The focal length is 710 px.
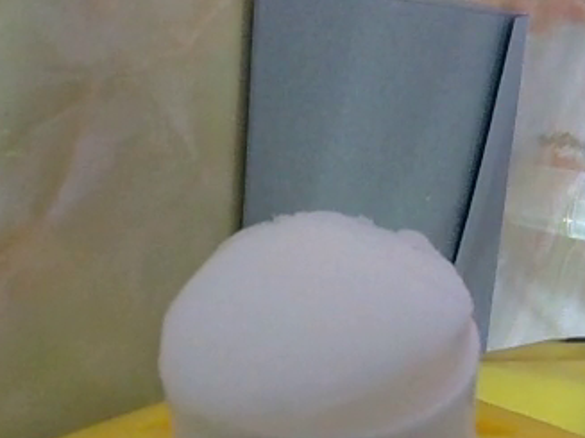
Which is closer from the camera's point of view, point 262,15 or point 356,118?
point 262,15

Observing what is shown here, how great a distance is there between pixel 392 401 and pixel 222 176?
50 millimetres

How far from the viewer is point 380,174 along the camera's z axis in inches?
5.06

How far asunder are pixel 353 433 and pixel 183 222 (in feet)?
0.15

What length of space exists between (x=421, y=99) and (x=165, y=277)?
2.71 inches

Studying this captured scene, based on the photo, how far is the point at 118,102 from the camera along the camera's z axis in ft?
0.25

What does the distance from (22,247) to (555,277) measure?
230 mm

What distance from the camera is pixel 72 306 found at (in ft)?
0.26

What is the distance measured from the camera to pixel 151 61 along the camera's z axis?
0.261ft

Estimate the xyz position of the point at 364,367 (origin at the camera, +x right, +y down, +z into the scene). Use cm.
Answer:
(0.5, 1.1, 5.2)

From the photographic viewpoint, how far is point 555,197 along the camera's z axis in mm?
238

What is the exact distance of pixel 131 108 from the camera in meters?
0.08

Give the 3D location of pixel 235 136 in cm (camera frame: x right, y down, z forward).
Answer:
(-0.8, -1.1, 9.4)

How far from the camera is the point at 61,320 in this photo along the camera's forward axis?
0.08 m

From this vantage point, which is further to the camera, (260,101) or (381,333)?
(260,101)

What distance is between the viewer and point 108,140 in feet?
0.26

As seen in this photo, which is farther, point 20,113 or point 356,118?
point 356,118

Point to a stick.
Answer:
(319,349)
